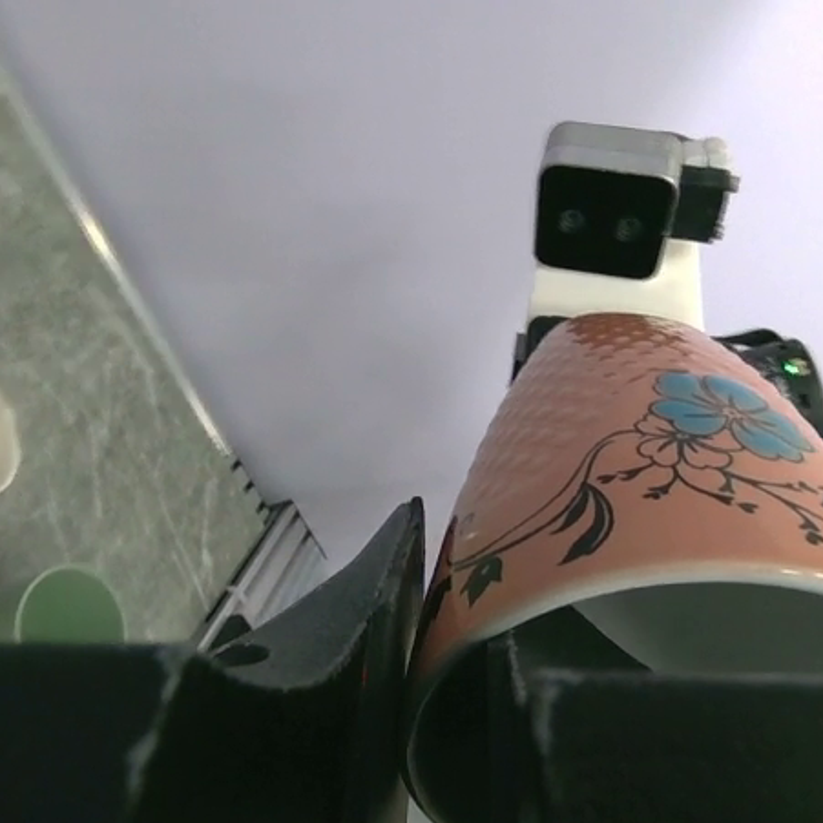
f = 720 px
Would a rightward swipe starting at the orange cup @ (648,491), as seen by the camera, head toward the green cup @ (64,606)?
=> No.
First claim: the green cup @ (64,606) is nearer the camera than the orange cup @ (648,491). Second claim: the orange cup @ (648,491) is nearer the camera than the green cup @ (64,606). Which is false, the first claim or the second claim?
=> The first claim.
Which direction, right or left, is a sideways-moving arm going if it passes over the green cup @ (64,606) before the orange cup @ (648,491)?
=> Right.
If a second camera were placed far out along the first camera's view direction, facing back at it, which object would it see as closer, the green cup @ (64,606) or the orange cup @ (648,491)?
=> The green cup.
